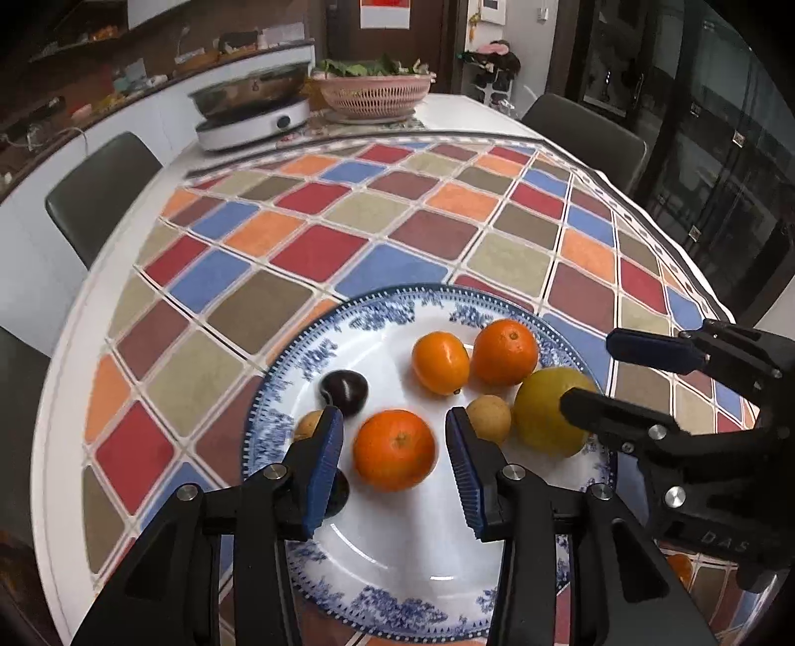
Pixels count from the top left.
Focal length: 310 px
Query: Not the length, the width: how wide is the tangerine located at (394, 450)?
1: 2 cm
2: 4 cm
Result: 2
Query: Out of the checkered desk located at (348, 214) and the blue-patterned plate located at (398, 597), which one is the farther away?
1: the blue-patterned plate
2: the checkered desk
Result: 2
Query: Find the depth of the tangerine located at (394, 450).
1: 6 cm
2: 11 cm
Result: 2
